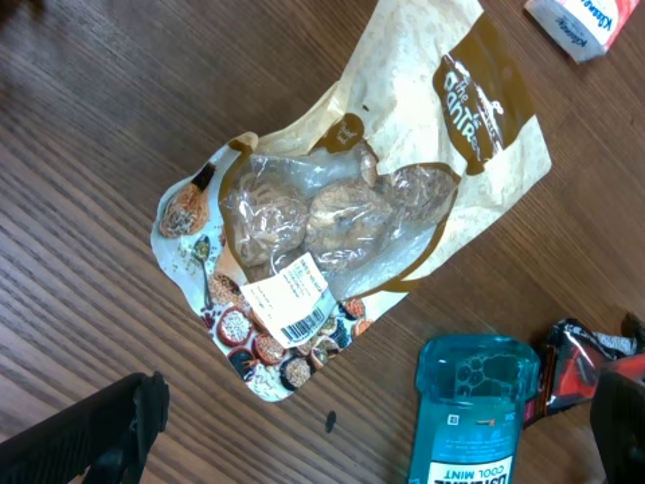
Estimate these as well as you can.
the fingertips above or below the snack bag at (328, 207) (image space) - Below
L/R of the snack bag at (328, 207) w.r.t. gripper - Left
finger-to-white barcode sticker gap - 13 cm
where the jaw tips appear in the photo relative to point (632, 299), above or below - Below
